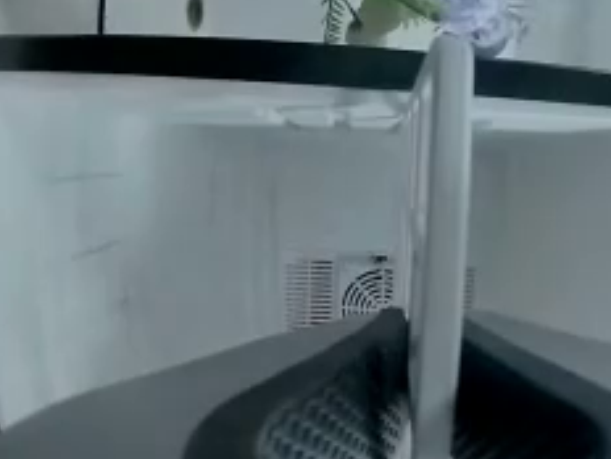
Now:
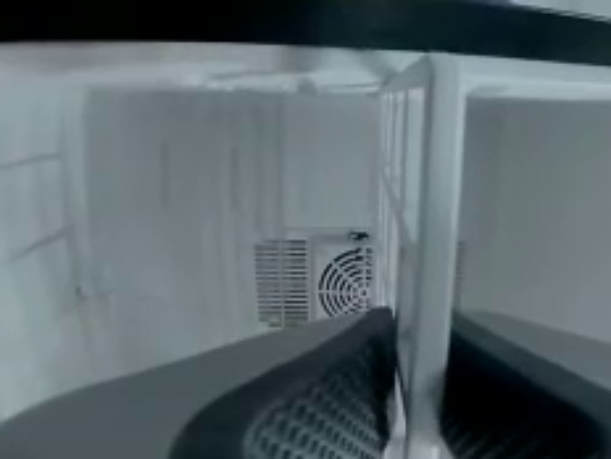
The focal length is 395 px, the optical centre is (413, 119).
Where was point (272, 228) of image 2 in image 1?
[303, 250]
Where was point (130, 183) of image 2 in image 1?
[181, 204]
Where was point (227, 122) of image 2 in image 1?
[269, 154]
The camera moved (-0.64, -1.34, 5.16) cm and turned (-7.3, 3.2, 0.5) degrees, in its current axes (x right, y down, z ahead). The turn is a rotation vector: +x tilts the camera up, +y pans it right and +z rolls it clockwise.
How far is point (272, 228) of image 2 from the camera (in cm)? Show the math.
In image 1: (303, 250)
Lens distortion: too large to triangulate
Estimated depth ≈ 31.5 cm
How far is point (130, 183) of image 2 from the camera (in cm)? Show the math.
In image 1: (181, 204)
Lens distortion: too large to triangulate
Estimated depth ≈ 28.1 cm
